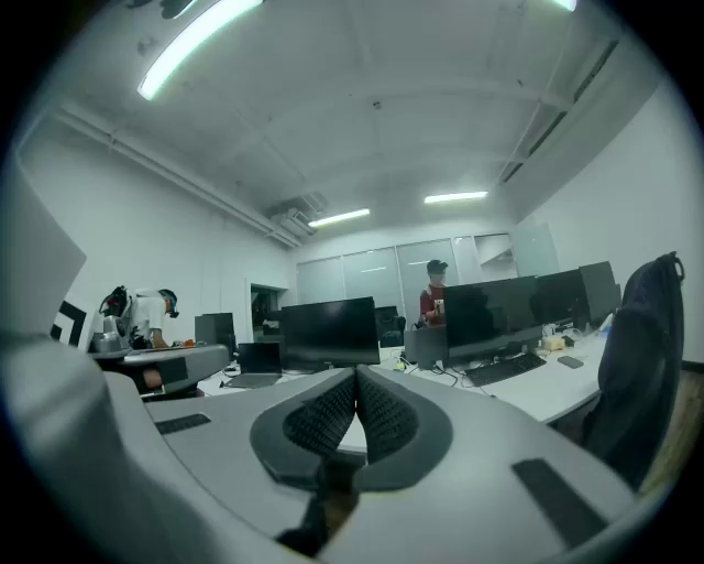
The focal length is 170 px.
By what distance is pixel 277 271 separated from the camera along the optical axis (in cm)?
389.2

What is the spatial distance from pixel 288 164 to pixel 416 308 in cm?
381.4

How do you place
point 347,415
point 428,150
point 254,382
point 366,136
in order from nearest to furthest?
point 347,415 < point 254,382 < point 366,136 < point 428,150

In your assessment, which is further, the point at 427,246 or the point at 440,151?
the point at 427,246

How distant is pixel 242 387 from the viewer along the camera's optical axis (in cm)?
79.4

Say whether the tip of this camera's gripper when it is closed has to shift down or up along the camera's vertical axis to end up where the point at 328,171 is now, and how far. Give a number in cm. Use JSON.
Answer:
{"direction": "up", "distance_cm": 225.8}

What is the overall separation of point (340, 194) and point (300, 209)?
1.09m

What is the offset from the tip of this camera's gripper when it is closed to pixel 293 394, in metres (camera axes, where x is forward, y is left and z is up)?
(-0.042, 0.021, 0.003)

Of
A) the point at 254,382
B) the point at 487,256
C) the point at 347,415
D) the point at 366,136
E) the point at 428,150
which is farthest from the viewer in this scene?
the point at 487,256

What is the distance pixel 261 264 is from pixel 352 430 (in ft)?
12.14

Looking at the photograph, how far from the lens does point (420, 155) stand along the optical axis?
2.67 meters

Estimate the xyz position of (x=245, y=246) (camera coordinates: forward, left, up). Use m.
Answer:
(3.039, 2.233, 0.749)

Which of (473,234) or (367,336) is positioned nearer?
(367,336)

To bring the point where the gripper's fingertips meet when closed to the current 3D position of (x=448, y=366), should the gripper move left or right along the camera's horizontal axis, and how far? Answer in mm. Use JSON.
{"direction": "right", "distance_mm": 570}

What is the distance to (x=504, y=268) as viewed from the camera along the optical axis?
3325 mm

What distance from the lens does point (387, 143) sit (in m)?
2.42

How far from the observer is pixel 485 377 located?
62.1 centimetres

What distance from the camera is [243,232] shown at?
3.01 metres

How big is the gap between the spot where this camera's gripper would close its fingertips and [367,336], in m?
0.84

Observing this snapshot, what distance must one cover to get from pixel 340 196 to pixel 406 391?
4.27m

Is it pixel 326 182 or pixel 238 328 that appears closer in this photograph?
pixel 238 328

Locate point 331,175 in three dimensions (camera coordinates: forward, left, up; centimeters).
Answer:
(303.8, 46.6, 217.1)

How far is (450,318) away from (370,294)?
295.5 cm

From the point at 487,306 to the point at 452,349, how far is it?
0.993ft

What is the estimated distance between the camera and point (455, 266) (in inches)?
134.68

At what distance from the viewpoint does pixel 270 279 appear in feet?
11.88

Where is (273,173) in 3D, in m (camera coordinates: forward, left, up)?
(2.647, 1.535, 2.064)
